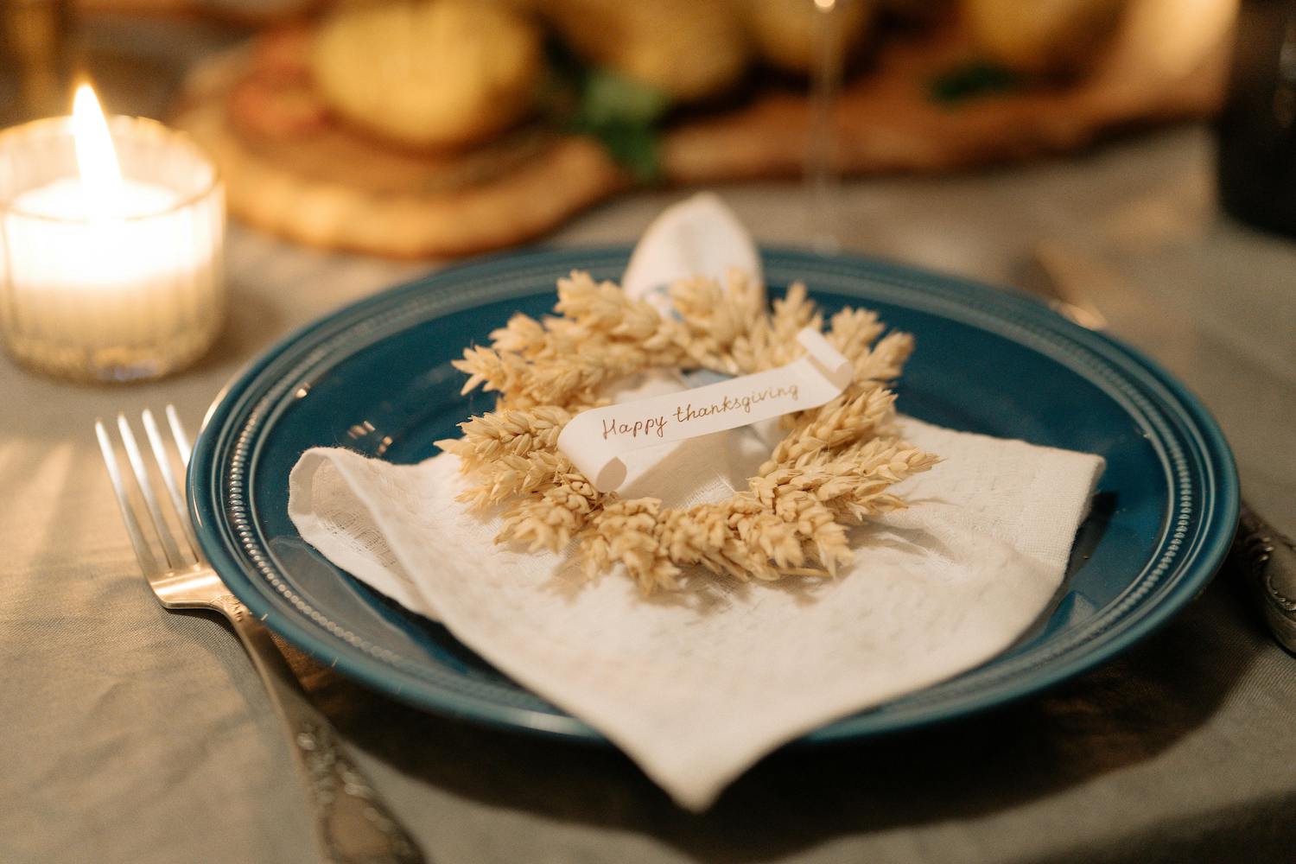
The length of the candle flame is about 4.0 centimetres.
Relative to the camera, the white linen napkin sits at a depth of 41.0 centimetres.
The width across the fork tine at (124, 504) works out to 0.3 centimetres.
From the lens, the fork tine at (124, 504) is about 47.0 centimetres away.
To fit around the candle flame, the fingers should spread 1.2 centimetres.
